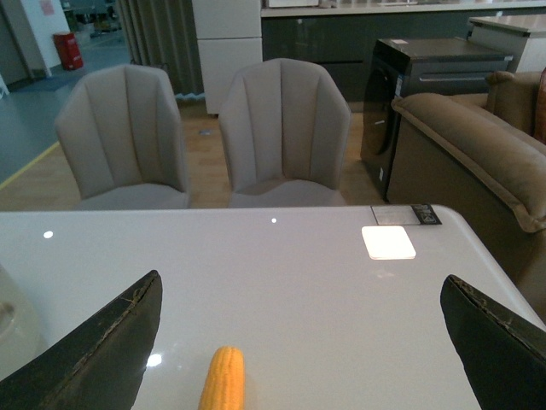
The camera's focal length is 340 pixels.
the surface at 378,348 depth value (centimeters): 47.1
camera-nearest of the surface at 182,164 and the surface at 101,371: surface at 101,371
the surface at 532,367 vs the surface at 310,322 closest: surface at 532,367
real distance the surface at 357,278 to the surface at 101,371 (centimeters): 55.8
